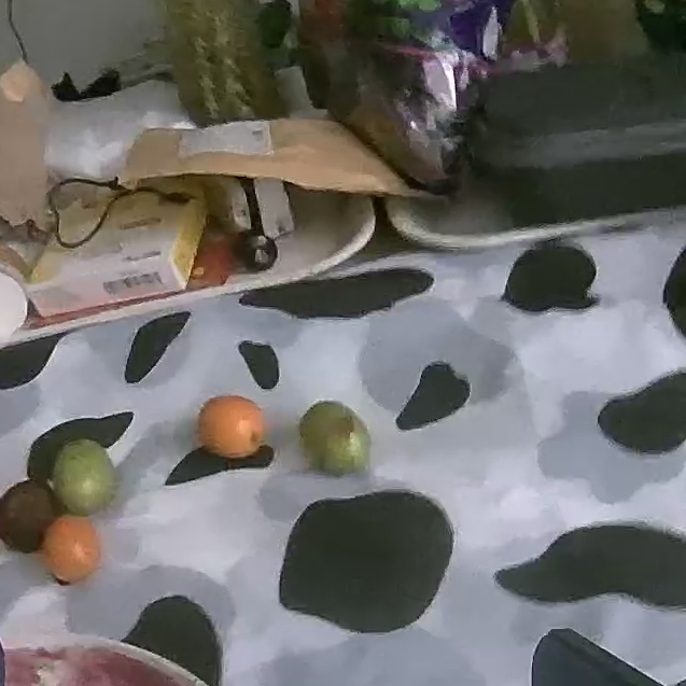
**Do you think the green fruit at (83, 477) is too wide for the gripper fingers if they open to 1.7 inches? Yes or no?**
no

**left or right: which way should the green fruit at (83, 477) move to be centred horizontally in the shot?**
right

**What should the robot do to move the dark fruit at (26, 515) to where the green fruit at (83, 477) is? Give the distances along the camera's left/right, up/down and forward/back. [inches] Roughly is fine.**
1 inch to the right, 1 inch up and 0 inches forward

